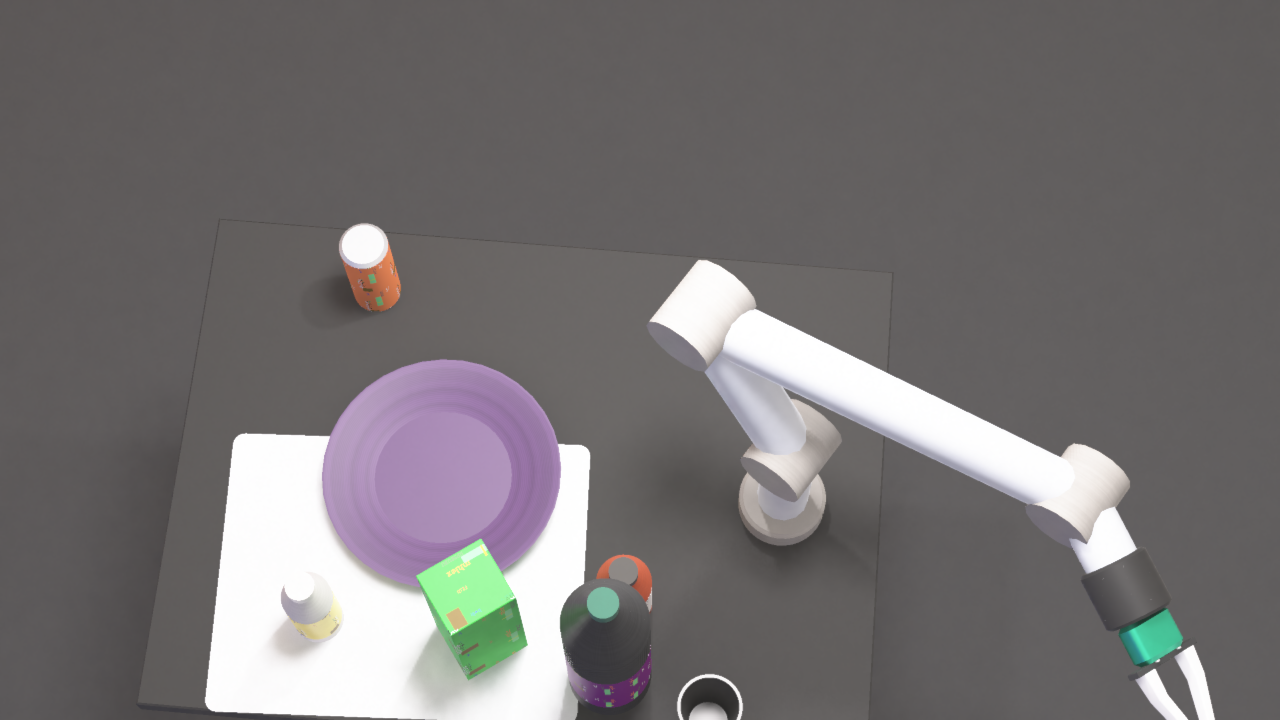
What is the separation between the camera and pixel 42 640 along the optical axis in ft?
10.370

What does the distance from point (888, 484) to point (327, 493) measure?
1.123m

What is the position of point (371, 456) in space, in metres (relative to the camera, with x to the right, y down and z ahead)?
(-0.295, 0.106, 2.391)

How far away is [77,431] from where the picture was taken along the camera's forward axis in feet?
10.733

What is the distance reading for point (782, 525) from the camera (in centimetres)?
233.1

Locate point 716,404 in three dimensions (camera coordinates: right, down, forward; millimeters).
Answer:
(85, 49, 2416)

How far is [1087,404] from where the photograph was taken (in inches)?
128.89

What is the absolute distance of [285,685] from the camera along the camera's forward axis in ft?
7.579

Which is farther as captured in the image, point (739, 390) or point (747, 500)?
point (747, 500)

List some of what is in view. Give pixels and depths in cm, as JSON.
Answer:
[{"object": "plate", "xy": [440, 468], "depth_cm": 238.8}, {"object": "box", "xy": [474, 609], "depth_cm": 212.4}]

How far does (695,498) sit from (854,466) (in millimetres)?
178

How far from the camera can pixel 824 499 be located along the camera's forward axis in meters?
2.343

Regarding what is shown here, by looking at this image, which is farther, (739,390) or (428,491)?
(428,491)

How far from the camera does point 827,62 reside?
11.409 feet

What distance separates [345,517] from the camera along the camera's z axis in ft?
7.728

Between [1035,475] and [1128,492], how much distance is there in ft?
3.888

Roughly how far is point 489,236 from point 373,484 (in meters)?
1.049
